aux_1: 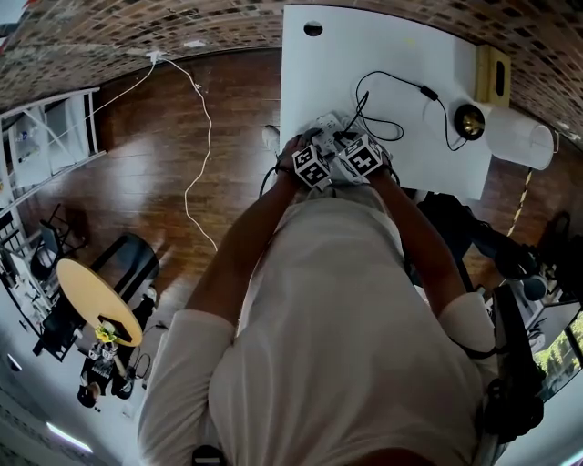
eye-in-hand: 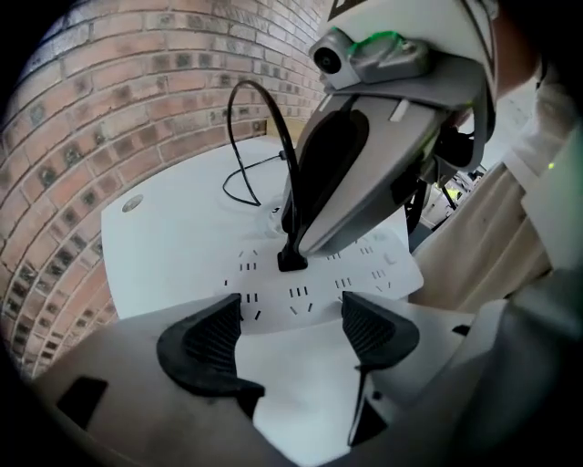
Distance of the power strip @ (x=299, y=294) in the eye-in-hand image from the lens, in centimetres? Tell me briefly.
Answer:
It's about 10.9 centimetres away.
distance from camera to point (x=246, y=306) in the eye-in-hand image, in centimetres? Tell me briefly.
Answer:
I'd say 9.9 centimetres.
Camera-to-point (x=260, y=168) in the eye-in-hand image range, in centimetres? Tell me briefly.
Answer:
It's 31.9 centimetres away.
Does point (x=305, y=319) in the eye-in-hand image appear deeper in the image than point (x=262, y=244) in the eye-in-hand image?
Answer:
Nope.
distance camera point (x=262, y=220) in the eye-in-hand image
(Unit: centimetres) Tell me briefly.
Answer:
Approximately 20.4 centimetres.
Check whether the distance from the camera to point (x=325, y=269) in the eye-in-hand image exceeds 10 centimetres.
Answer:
Yep.
